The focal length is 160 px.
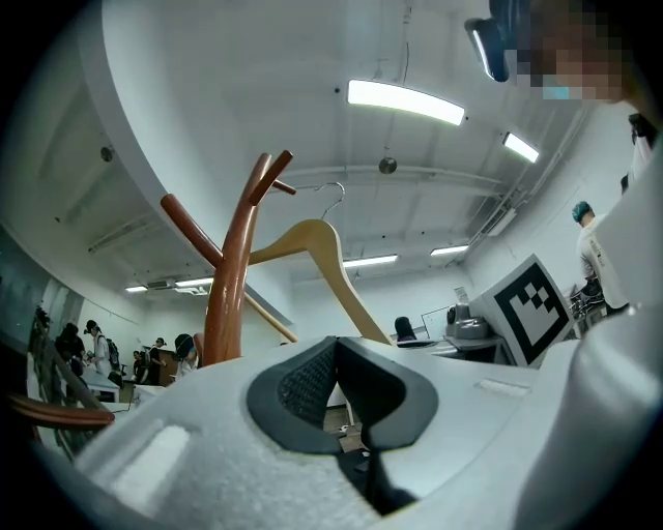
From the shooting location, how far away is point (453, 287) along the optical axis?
3931mm

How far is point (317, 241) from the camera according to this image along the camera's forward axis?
19.1 cm

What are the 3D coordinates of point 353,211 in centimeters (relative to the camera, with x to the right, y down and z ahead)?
(40.0, -90.7, 267.9)

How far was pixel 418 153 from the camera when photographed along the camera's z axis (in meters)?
1.89

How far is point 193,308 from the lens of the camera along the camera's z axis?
11.880ft

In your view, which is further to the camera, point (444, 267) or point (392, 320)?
point (444, 267)

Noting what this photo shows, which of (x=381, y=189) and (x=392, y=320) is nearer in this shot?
(x=381, y=189)

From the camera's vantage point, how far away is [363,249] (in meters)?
3.27

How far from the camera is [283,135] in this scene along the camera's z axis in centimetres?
157.4

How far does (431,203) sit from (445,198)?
0.34 m

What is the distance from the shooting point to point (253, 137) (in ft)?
4.95

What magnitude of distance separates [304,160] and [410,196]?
1.90m

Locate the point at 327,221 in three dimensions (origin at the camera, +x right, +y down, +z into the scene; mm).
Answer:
(-61, -757, 2772)

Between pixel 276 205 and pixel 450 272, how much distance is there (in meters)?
5.09

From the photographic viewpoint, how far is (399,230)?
3.21 metres

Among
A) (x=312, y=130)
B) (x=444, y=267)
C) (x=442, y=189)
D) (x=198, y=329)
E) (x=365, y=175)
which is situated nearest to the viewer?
(x=312, y=130)

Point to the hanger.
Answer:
[311, 242]

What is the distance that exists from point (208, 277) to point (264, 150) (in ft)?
8.59
